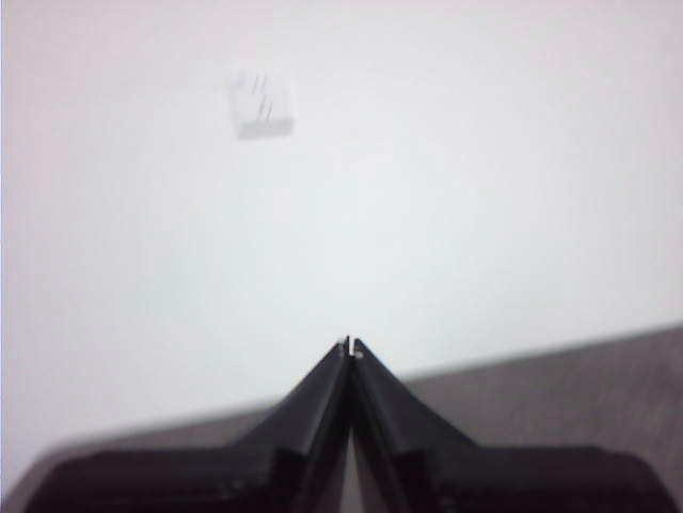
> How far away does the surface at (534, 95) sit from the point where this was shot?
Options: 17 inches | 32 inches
32 inches
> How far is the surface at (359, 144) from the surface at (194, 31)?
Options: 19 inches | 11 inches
11 inches
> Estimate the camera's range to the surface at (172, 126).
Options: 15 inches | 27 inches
27 inches
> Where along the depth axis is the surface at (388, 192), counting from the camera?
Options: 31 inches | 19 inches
31 inches
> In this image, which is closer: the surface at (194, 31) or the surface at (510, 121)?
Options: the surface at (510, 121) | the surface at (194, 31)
the surface at (194, 31)
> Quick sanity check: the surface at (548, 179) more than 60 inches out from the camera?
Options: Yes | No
No
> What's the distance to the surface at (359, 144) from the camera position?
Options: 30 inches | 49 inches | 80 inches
30 inches
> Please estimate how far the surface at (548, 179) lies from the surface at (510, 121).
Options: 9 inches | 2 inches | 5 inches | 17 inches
5 inches
